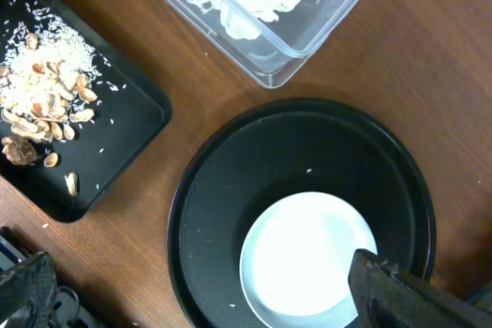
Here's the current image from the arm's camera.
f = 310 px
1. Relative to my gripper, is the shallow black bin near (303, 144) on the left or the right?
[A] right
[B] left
A
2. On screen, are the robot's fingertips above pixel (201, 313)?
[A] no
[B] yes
B
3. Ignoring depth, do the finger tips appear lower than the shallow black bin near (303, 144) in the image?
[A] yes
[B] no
A
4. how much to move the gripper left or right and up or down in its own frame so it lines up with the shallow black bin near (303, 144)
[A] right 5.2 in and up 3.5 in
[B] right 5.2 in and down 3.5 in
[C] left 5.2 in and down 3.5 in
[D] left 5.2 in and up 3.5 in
B
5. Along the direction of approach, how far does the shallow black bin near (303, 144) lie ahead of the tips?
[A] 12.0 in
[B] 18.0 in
A
